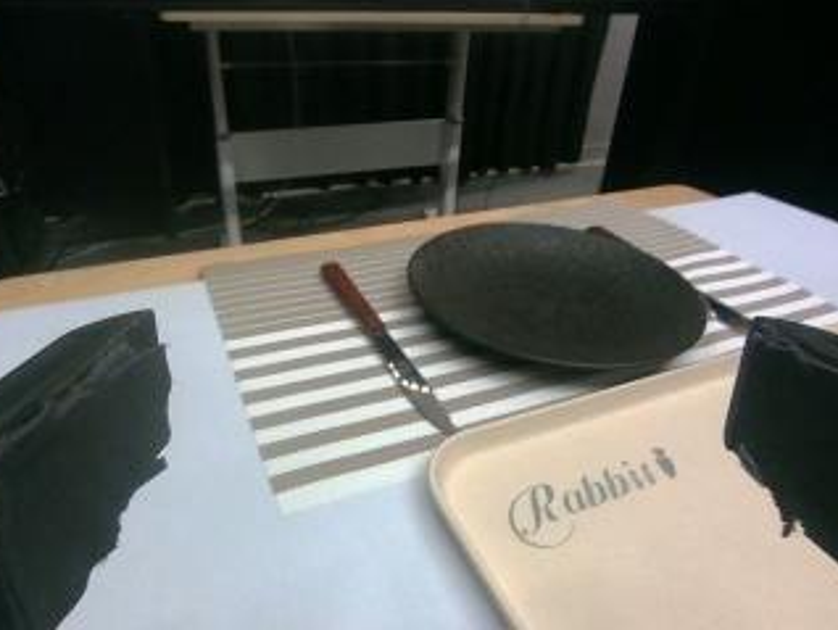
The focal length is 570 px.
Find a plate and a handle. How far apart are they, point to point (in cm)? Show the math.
Plate: pixel (554, 293), depth: about 42.9 cm
Handle: pixel (335, 278), depth: about 43.6 cm
Offset in the image plane: about 16.5 cm
Depth offset = 43.6 - 42.9 = 0.7 cm
Distance = sqrt(offset in the image plane^2 + depth offset^2) = sqrt(16.5^2 + 0.7^2) = 16.5 cm
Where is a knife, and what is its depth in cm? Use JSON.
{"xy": [415, 386], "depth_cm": 33.9}
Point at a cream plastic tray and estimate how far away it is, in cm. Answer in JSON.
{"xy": [607, 512], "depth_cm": 26.4}
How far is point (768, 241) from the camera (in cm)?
55.2
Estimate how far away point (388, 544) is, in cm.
24.9
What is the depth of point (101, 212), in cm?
176.8
